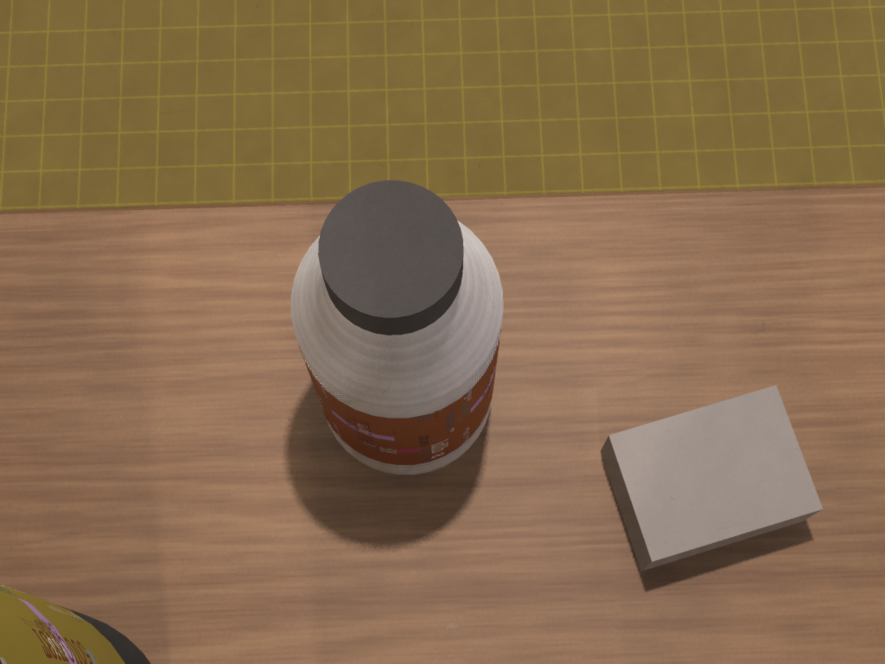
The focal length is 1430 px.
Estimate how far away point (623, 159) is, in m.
1.278
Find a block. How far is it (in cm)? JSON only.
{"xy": [709, 477], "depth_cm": 38.3}
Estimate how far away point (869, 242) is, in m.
0.425
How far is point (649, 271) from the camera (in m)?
0.423
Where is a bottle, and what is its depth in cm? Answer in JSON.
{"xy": [399, 327], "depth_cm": 29.6}
